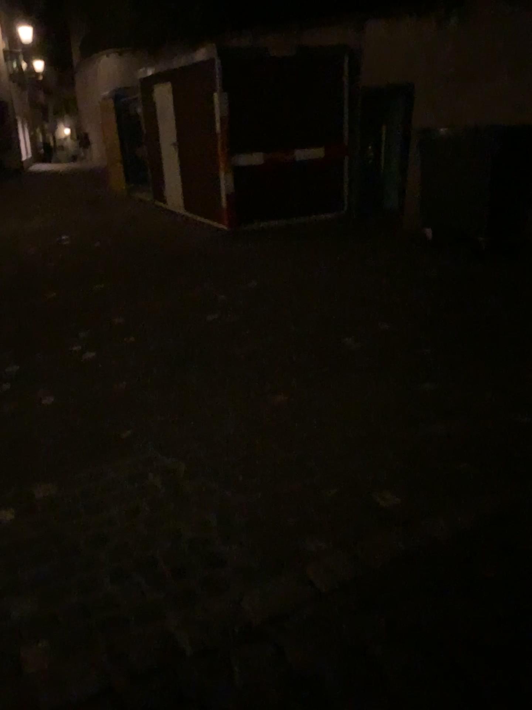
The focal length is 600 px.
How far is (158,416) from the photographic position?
334cm

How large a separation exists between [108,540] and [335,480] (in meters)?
0.99

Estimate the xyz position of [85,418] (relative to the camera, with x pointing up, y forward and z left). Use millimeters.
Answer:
(-403, 3359, 1009)

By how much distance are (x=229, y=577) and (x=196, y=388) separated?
1711 millimetres

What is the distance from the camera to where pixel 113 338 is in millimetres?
4758

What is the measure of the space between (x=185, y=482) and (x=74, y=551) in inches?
23.0

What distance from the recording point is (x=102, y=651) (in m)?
1.80

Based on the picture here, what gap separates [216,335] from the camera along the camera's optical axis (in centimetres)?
463

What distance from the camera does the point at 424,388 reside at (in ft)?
11.4

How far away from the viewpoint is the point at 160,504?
252 cm

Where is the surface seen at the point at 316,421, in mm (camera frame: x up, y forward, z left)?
(-395, 3170, -272)

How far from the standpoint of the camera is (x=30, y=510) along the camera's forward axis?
2.50m

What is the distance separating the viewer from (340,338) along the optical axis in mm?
4367

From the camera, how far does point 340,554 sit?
218 cm

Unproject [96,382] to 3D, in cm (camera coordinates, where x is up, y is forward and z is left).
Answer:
(-23, 387, 109)
